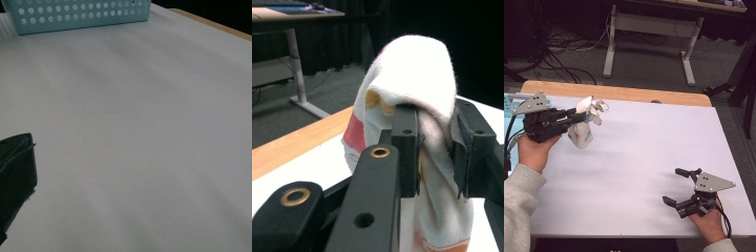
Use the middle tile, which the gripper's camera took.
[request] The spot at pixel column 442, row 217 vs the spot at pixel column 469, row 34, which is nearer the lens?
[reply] The spot at pixel column 442, row 217.
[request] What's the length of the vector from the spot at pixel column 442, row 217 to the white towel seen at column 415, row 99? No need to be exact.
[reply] 6 centimetres.
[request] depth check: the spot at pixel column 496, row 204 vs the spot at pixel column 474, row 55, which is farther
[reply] The spot at pixel column 474, row 55.
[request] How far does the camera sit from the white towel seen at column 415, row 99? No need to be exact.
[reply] 10 centimetres.
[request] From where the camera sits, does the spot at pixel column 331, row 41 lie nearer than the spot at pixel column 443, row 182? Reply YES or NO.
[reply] NO.
